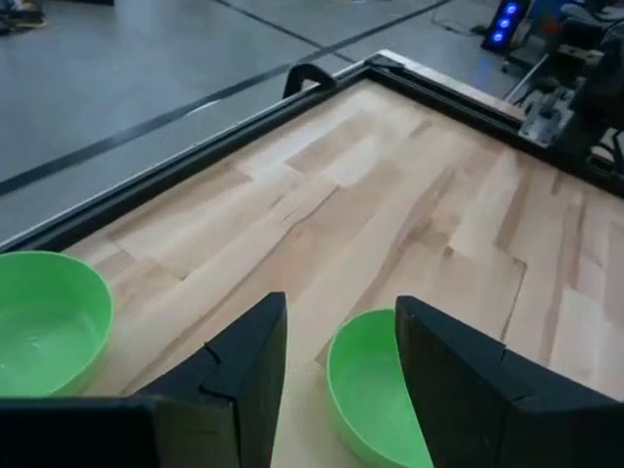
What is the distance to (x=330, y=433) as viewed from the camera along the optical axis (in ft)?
0.88

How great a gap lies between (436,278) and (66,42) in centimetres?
256.8

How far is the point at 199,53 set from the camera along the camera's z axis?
239.6 cm

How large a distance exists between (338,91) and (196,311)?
0.39 meters

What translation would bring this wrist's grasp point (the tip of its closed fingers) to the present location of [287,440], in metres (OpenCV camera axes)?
(-0.023, 0.108, 0.150)

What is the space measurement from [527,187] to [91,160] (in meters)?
1.67

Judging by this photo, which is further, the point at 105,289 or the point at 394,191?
the point at 394,191

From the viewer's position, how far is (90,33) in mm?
2331

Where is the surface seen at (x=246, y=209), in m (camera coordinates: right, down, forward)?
(-0.060, -0.022, 0.381)

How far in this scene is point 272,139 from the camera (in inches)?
18.06

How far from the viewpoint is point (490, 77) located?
114.76 inches

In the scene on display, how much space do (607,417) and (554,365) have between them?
13.74 inches

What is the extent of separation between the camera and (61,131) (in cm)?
176.4

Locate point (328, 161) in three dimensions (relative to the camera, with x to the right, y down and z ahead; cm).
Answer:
(1.7, -7.7, 45.2)

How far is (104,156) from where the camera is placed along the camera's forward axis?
5.628 feet

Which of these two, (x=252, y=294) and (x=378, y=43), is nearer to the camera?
(x=252, y=294)

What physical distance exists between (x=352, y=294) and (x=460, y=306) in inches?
3.74

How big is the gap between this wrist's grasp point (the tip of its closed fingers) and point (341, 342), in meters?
0.20

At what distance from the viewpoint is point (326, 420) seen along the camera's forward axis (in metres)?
0.27

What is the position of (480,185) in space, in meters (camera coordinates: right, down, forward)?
(0.190, -0.055, 0.478)

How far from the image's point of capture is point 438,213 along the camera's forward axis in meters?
0.43

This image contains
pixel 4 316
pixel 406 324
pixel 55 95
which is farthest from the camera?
pixel 55 95

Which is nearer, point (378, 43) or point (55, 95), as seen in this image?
point (55, 95)

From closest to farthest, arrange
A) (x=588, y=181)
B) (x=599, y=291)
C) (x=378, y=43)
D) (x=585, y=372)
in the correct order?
1. (x=585, y=372)
2. (x=599, y=291)
3. (x=588, y=181)
4. (x=378, y=43)

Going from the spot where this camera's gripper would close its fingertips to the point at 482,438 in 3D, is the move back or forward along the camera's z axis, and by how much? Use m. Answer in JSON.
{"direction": "back", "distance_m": 0.044}

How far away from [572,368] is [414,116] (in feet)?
1.13

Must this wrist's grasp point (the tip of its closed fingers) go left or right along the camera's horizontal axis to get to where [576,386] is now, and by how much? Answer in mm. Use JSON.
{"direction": "right", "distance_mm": 32}
